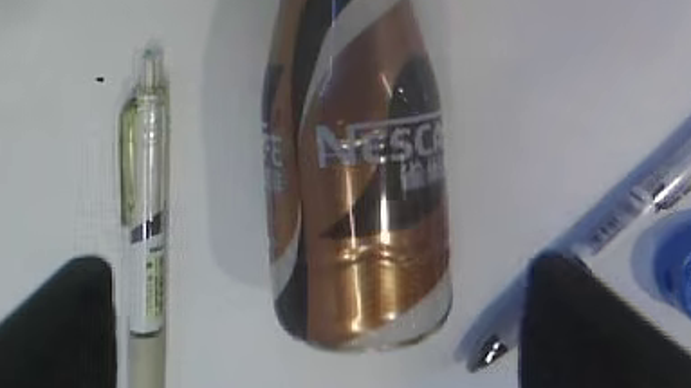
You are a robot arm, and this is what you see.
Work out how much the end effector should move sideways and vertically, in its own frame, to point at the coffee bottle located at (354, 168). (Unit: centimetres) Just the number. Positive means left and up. (-1.1, -4.1)
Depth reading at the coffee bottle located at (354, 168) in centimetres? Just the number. 25.3
